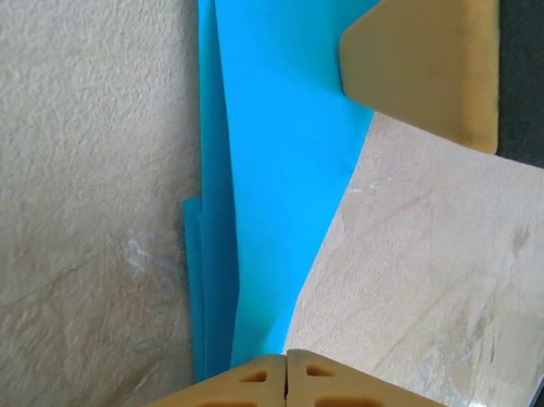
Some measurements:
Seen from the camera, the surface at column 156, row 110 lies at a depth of 8.3 cm.
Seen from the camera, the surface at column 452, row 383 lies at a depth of 18.6 cm.
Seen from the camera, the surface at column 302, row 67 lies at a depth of 9.6 cm.
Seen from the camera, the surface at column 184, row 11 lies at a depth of 8.4 cm.
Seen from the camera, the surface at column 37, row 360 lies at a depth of 7.3 cm.
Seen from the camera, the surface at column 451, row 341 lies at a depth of 18.0 cm.
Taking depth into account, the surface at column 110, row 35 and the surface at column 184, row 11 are 1.6 cm apart.
